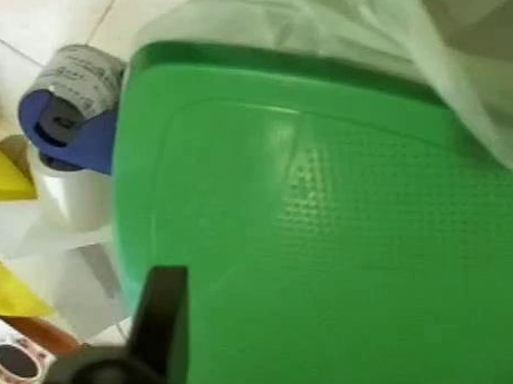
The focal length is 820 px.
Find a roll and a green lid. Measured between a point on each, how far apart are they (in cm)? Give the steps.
Roll: at (77, 86), depth ≈ 48.4 cm
Green lid: at (357, 255), depth ≈ 25.6 cm
Difference in the image plane ≈ 16.3 cm
Depth difference = 48.4 − 25.6 = 22.8 cm
Straight-line distance = √(difference in the image plane² + depth difference²) = √(16.3² + 22.8²) = 28.0 cm
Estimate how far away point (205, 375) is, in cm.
29.0
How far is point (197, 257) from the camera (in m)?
0.273
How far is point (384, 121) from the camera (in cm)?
23.3
